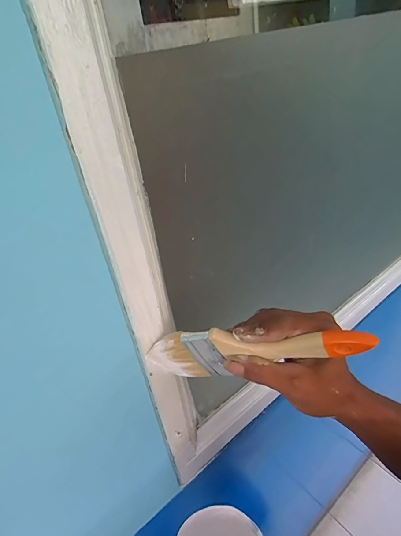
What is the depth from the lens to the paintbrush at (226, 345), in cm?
31.1
